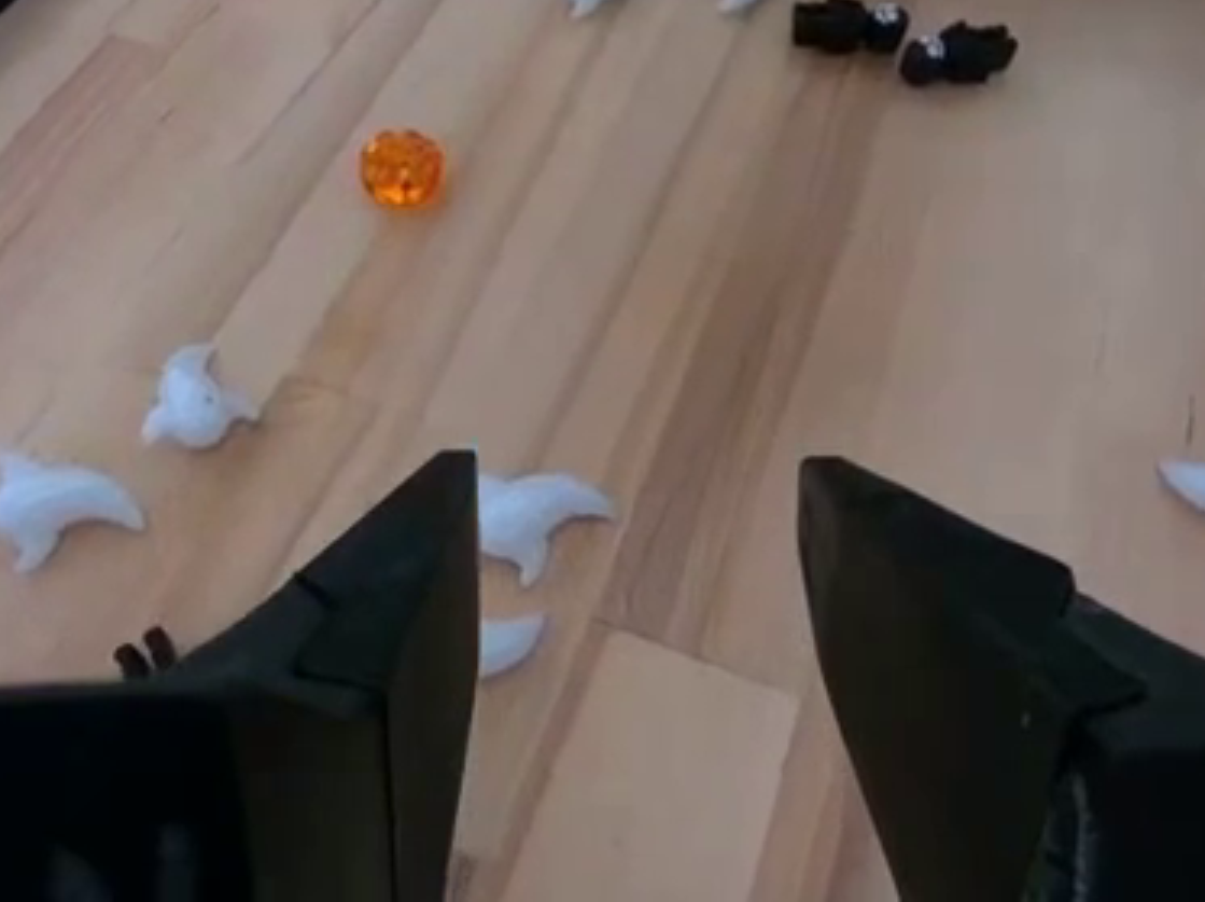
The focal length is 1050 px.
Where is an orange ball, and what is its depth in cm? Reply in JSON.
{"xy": [398, 160], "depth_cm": 28.5}
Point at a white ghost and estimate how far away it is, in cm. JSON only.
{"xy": [46, 499], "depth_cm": 23.0}
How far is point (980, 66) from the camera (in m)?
0.313
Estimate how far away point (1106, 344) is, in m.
0.264
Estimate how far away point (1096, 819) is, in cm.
6.1
